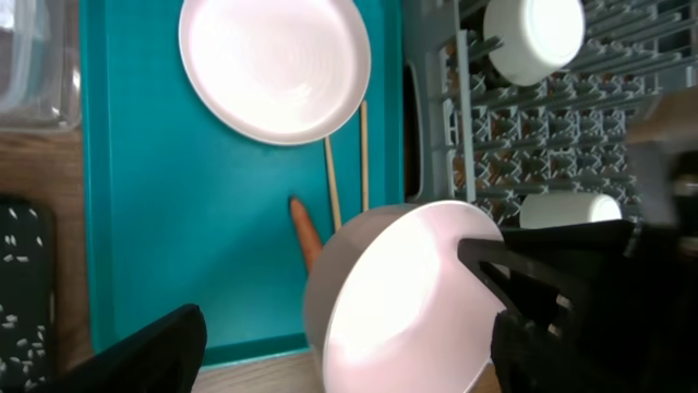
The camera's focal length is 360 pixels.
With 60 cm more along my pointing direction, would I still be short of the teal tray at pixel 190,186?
No

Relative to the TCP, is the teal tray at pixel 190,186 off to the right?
No

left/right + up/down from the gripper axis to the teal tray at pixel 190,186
Left by 15.0 cm, down by 6.4 cm

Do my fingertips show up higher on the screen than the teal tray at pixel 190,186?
No

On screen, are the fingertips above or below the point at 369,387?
Above

